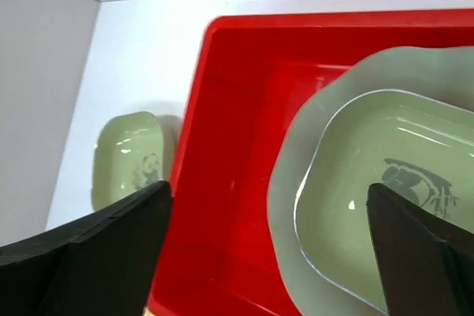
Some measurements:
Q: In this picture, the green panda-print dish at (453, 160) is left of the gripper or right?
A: right
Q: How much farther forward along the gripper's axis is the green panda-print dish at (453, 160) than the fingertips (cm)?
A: 7.8 cm
